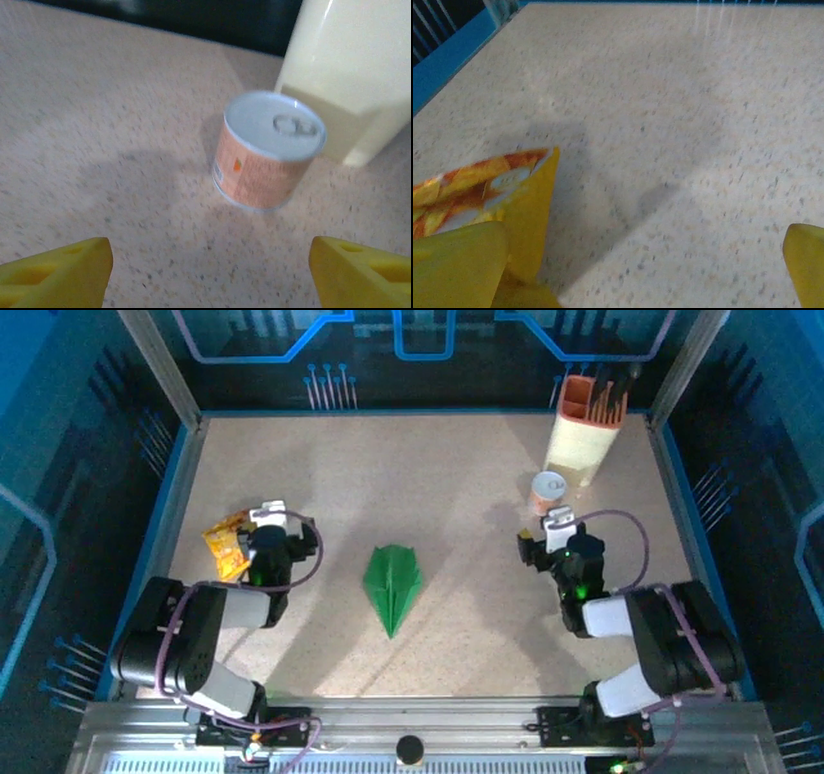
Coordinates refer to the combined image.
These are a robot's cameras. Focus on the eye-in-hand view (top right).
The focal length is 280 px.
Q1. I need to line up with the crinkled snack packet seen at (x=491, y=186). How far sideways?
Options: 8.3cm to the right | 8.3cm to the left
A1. 8.3cm to the left

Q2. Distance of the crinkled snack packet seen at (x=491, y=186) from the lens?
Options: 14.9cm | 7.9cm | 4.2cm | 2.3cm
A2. 14.9cm

